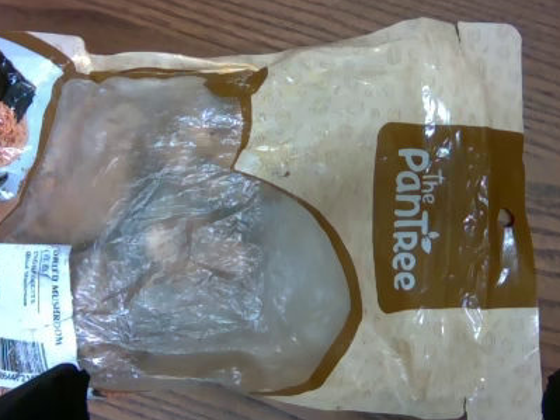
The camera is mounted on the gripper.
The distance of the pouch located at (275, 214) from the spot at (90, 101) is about eight centimetres.
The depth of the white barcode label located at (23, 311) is sixteen centimetres.
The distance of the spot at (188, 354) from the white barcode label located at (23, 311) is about six centimetres.
